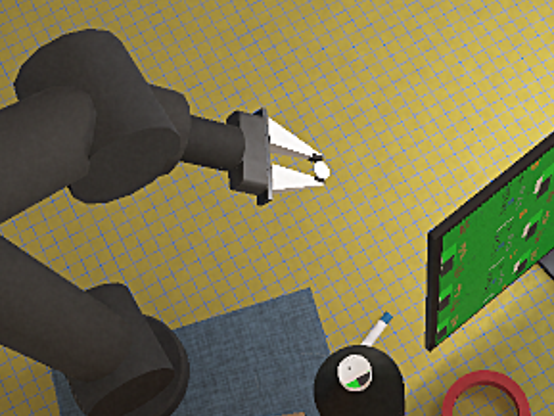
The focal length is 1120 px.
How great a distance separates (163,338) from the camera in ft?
4.334

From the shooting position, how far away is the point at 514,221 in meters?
0.999

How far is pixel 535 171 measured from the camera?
91.2 centimetres

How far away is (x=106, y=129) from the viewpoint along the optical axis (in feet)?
3.041

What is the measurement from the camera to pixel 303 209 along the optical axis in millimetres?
1397
